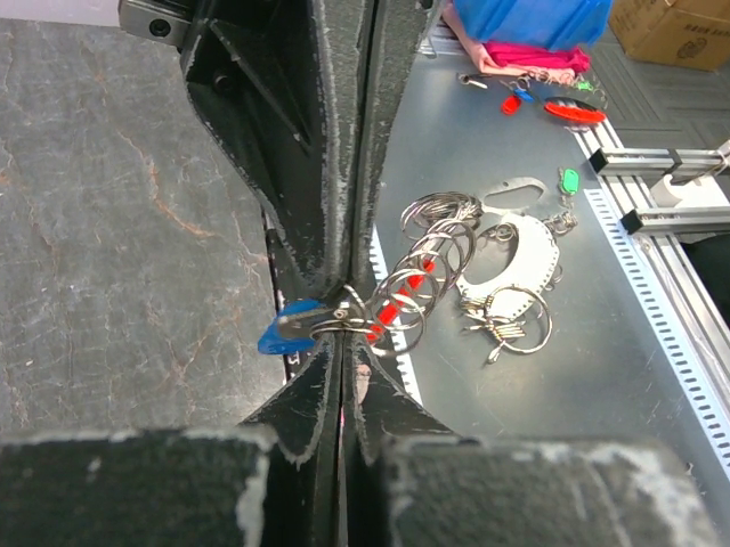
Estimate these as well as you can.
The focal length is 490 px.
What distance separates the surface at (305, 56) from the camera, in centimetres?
12.5
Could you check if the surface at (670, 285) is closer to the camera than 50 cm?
No
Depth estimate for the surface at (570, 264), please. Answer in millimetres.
647
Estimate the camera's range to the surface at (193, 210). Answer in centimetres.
54.1
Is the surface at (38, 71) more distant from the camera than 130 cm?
No
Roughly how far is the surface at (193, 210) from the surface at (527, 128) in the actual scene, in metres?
0.517
